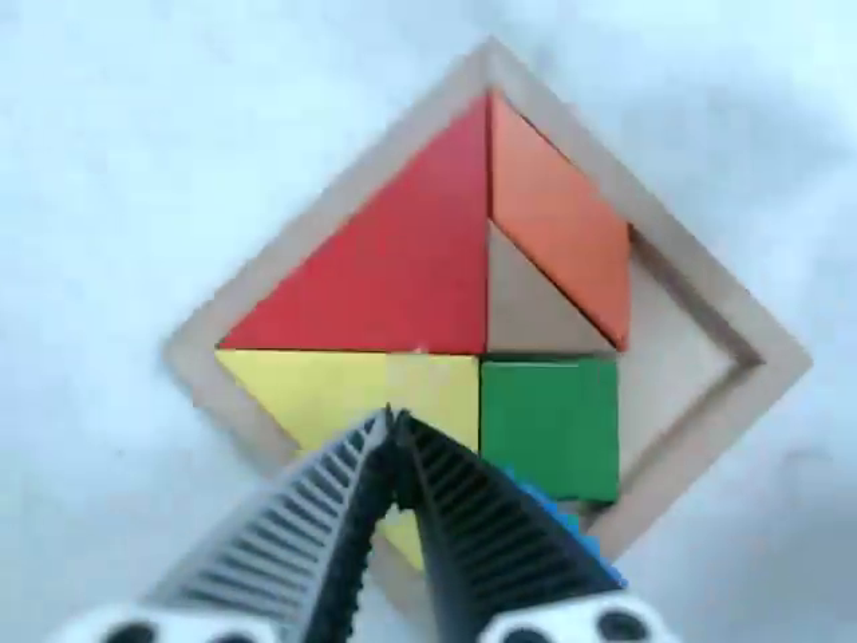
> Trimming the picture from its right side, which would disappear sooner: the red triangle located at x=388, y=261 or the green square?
the green square
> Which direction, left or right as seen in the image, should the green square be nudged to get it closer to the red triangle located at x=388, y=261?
left
